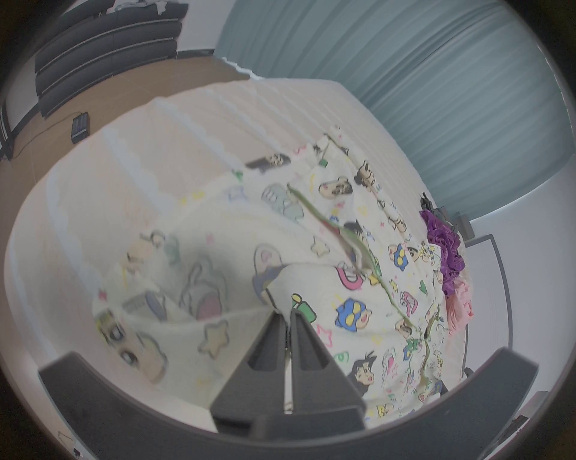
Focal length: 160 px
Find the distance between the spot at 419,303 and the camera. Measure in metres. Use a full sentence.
The spot at 419,303 has a depth from the camera of 0.217 metres.
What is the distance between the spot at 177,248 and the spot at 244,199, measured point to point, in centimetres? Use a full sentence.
Measured in 3D, the distance from the spot at 177,248 to the spot at 244,199 is 6.7 centimetres.
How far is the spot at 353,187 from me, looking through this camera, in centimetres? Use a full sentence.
From the lens, the spot at 353,187 is about 23.3 centimetres away.
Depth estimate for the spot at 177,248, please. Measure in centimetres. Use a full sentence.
The spot at 177,248 lies at roughly 9.1 centimetres from the camera.
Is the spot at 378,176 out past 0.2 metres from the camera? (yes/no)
Yes.
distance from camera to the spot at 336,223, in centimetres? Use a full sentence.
Measured from the camera, the spot at 336,223 is 16.0 centimetres away.
